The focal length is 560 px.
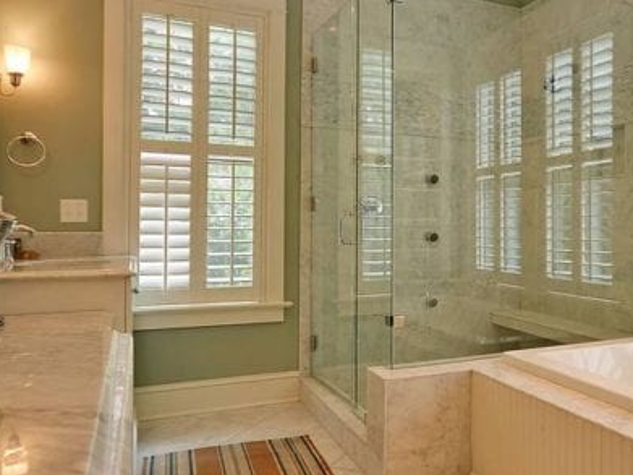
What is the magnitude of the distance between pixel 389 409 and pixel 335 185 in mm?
1351

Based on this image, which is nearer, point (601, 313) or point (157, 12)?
point (601, 313)

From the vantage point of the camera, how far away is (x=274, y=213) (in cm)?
335

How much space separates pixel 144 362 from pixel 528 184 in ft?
7.70

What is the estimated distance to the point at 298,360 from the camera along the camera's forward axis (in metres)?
3.42

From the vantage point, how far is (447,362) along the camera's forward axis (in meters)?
2.36

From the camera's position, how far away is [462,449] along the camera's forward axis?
223 centimetres

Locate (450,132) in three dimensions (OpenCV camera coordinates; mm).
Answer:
(773, -599, 3115)

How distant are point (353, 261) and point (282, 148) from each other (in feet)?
2.83

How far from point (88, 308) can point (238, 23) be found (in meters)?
1.92

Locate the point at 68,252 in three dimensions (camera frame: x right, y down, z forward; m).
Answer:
(-1.21, 0.07, 3.08)

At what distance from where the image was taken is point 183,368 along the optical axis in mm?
3263

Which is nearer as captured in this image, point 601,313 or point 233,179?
point 601,313

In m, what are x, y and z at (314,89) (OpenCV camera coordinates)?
(0.01, -0.88, 3.39)

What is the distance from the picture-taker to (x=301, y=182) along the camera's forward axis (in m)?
3.40

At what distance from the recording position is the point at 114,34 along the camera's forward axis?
10.3 ft

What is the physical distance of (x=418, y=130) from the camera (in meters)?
3.01

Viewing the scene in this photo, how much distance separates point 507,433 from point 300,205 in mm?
1846

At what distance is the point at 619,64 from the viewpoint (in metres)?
2.69

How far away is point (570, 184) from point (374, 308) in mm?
1304
